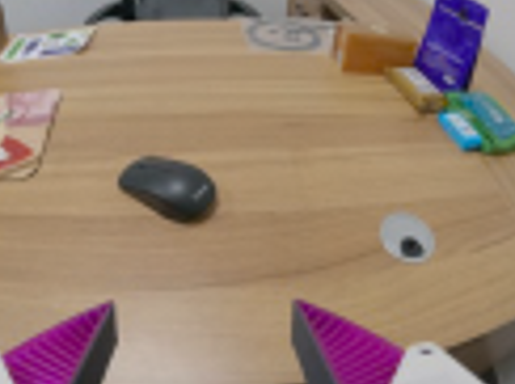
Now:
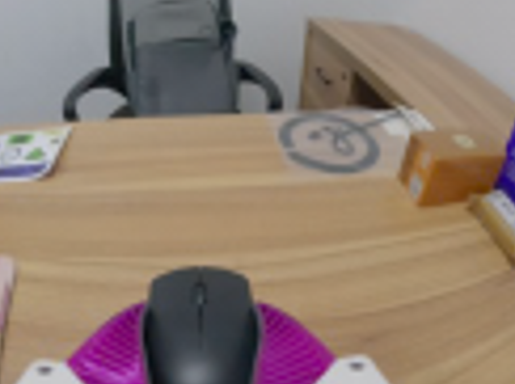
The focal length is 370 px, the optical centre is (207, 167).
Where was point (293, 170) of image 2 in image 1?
[252, 48]
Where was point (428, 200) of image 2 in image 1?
[350, 66]
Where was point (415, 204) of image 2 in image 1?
[340, 69]
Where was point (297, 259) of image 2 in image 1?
[246, 86]
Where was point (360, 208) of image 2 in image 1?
[296, 68]
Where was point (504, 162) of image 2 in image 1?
[419, 50]
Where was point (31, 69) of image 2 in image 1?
[48, 10]
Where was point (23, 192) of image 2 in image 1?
[62, 61]
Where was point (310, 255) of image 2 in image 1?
[255, 85]
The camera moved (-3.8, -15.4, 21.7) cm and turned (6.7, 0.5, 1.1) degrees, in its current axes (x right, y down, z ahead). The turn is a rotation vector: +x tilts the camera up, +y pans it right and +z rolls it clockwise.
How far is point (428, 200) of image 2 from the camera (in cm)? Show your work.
Same point in image 1: (350, 66)
Lens distortion: too large to triangulate
Depth ≈ 41.5 cm
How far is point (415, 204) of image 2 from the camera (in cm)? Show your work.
Same point in image 1: (340, 69)
Lens distortion: too large to triangulate
Depth ≈ 42.5 cm
